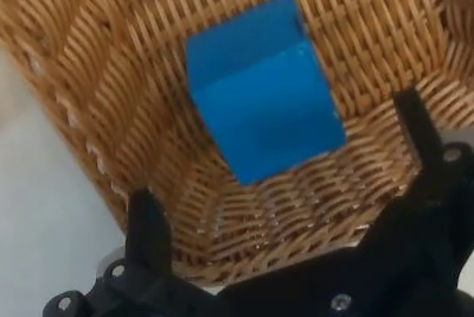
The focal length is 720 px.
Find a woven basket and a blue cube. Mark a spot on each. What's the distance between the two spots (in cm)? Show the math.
Woven basket: at (94, 30), depth ≈ 30.5 cm
Blue cube: at (260, 92), depth ≈ 28.0 cm
Gap in the image plane ≈ 7.5 cm
Depth gap = 30.5 - 28.0 = 2.5 cm
Straight-line distance = √(gap in the image plane² + depth gap²) = √(7.5² + 2.5²) = 7.9 cm
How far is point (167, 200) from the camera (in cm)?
34.1
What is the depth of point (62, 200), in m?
0.391
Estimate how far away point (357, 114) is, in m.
0.350
